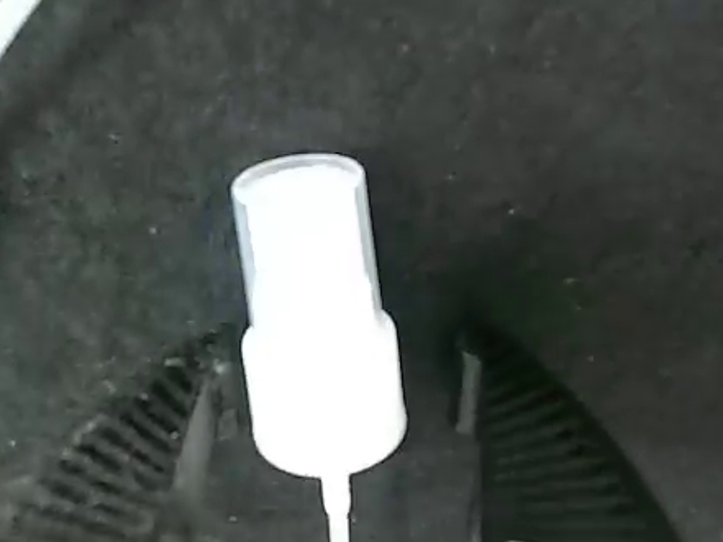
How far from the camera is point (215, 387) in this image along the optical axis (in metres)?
0.11

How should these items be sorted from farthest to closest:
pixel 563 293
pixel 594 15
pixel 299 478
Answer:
1. pixel 299 478
2. pixel 563 293
3. pixel 594 15

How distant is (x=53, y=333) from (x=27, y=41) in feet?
0.15

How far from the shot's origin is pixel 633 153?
9.3 centimetres

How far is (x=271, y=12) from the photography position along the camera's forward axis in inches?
3.36

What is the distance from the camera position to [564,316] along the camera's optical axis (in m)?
0.11

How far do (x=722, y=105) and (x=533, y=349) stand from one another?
41 mm

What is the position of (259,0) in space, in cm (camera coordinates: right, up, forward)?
(-1.2, 3.1, 8.5)

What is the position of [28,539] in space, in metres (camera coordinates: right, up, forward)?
(-0.038, -0.031, 0.084)

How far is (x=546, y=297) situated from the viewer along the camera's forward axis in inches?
4.18

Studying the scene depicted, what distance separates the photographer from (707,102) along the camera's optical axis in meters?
0.09

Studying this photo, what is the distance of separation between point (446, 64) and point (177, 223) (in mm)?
41

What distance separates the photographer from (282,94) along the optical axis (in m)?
0.09

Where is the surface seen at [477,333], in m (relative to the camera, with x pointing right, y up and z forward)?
(0.017, -0.009, 0.110)

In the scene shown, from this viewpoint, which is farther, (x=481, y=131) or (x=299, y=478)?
(x=299, y=478)

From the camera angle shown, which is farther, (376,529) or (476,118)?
(376,529)

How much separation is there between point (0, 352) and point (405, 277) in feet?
0.21

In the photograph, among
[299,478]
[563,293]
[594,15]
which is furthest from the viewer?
[299,478]

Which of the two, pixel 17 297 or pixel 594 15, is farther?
pixel 17 297

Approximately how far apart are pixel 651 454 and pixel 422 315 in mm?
42

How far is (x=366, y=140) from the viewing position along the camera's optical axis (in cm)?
9.3

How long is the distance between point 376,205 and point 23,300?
0.178ft

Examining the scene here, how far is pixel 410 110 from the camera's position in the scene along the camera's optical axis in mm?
91
